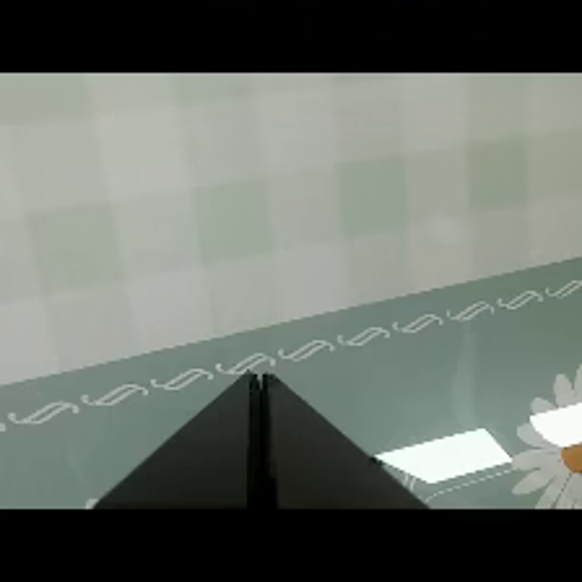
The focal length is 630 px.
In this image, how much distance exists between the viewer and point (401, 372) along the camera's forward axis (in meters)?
0.36

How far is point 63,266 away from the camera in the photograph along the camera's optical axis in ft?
0.98

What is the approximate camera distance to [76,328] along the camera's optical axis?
0.31 meters

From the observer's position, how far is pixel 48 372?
12.10 inches

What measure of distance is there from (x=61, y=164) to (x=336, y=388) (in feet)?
0.61

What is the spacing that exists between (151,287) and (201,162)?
0.07 metres

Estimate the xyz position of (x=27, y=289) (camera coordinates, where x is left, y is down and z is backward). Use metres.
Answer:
(0.116, -0.005, -0.297)

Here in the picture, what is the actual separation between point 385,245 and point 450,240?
1.61 inches

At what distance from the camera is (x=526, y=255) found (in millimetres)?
374

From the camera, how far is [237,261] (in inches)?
12.71

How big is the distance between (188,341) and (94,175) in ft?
0.31

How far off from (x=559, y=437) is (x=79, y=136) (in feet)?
1.14

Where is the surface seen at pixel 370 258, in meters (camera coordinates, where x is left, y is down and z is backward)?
(-0.055, -0.024, -0.345)

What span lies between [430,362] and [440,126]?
135 millimetres

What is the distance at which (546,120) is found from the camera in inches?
14.15

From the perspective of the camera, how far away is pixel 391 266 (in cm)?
34.9

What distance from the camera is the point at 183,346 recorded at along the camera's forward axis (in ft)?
1.06

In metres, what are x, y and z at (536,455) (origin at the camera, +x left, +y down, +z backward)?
(-0.173, 0.101, -0.408)
